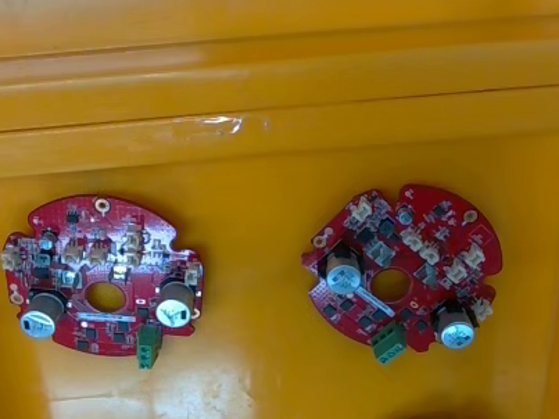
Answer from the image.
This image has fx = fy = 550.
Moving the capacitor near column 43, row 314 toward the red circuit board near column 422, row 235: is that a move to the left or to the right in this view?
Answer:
Right.
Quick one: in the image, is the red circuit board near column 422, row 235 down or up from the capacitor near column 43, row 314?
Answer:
Up.
